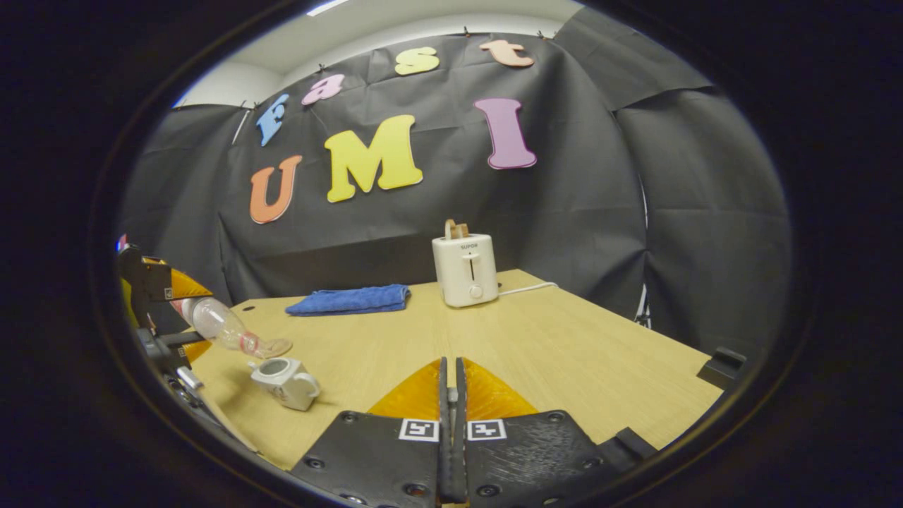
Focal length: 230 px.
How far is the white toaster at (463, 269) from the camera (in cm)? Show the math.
Real span ~ 13.1 cm
Endpoints: (436, 273), (494, 265)
Apparent span = sqrt((494 - 436)**2 + (273 - 265)**2) = 59 px
Distance = focal length * real span / apparent span = 230 * 13.1 / 59 = 51.1 cm
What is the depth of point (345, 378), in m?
0.271
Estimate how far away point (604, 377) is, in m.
0.193
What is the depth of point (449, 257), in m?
0.498
